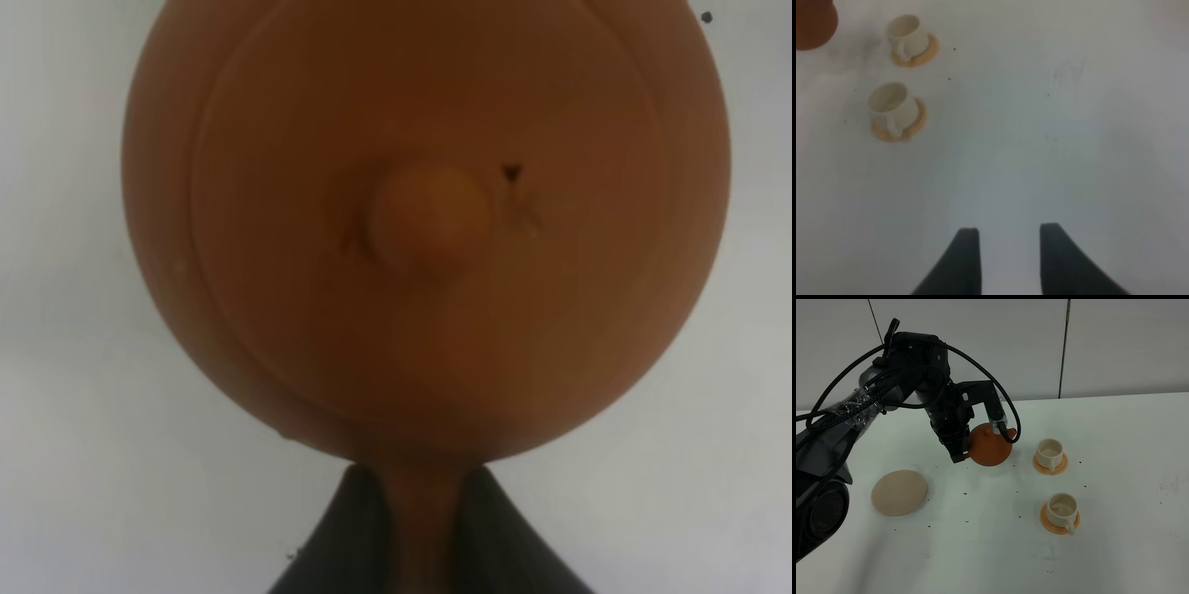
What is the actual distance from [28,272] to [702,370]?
0.612 feet

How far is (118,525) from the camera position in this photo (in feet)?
0.756

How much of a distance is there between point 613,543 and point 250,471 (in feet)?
0.349

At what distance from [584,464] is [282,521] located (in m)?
0.089

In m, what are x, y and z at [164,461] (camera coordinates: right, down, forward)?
(-0.068, 0.051, 0.227)

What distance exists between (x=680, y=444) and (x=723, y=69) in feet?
0.319

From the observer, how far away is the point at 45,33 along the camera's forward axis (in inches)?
7.94

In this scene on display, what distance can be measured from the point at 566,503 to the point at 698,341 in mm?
59

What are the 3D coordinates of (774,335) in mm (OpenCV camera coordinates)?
(97, 11, 194)

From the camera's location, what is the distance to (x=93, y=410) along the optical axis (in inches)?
8.80

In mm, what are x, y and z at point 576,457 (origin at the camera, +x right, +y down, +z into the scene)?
(51, 46, 212)

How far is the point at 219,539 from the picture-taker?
22.8 centimetres

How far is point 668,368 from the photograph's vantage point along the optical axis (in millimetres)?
201

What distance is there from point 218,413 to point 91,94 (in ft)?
0.310

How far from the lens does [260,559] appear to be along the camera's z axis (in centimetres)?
22.4

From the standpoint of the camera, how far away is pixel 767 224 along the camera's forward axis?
0.618 feet

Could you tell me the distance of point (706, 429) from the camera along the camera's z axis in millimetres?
203

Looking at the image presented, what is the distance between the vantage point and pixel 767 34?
17.9 centimetres
